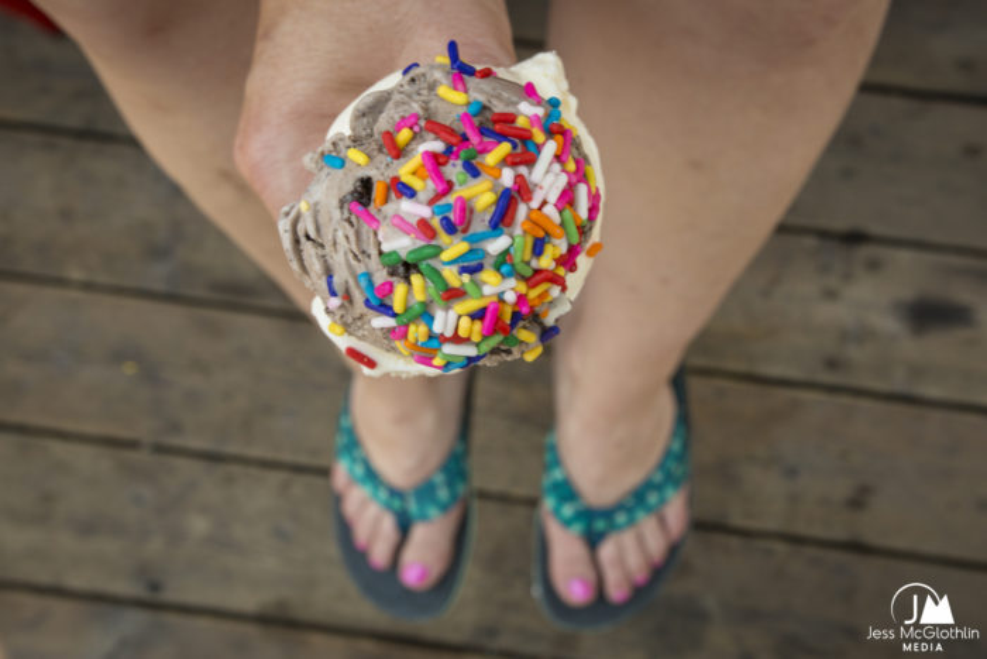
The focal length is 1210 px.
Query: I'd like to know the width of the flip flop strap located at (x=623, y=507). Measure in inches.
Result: 3.6 inches
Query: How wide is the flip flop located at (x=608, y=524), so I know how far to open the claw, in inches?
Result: 3.8 inches
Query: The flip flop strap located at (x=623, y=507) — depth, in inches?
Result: 30.0 inches
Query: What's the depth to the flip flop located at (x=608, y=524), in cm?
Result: 76.3 centimeters
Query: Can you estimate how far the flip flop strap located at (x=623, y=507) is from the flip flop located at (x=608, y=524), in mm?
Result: 15 millimeters
